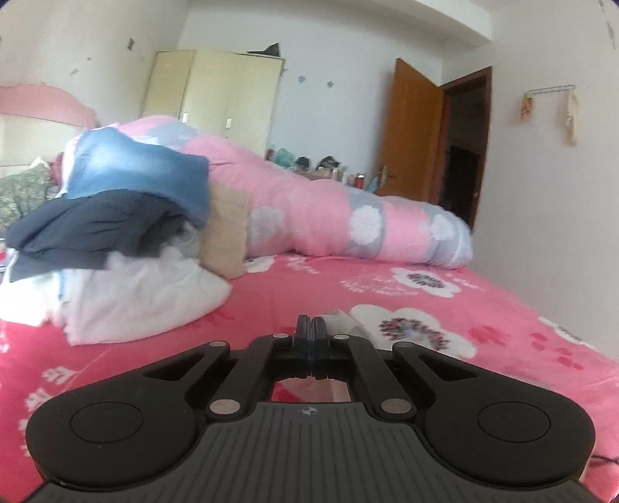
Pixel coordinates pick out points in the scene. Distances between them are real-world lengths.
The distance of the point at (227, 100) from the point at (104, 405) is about 2.27 m.
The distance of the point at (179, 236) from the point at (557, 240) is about 1.79 m.
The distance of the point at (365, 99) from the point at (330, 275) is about 2.30 m.
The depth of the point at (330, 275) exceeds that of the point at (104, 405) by 0.70 m.
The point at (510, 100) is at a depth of 1.54 m.
